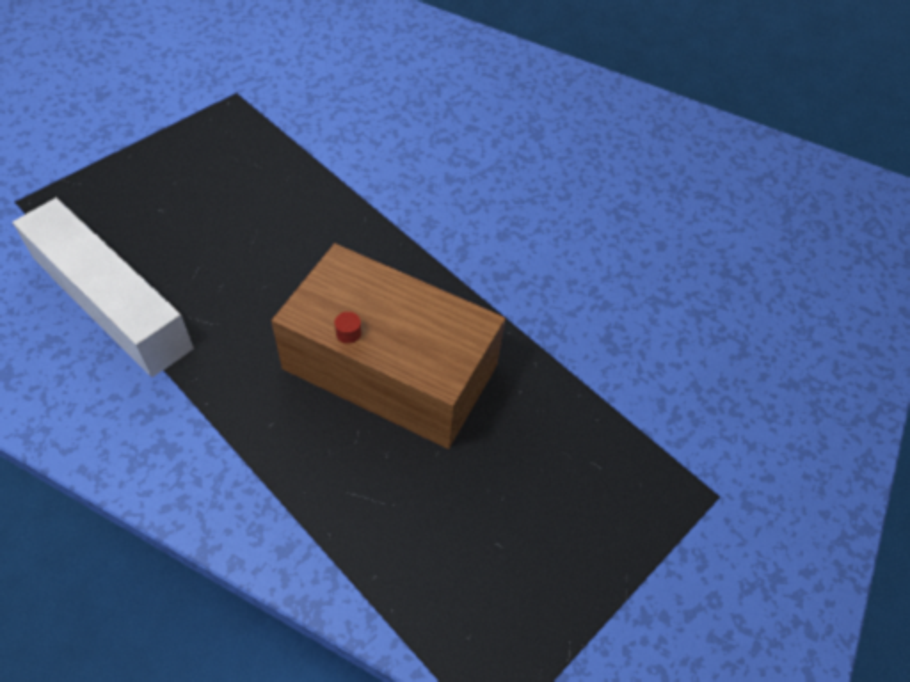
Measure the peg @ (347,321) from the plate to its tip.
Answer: 1.5 centimeters
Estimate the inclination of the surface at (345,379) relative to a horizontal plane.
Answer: 90 degrees
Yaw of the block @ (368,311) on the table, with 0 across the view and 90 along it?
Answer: 27 degrees
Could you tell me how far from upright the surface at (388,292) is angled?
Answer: 90 degrees
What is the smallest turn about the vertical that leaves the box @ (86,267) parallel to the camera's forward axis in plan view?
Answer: 52 degrees
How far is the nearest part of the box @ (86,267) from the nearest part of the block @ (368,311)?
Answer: 8.0 centimeters
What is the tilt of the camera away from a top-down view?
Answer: 35 degrees
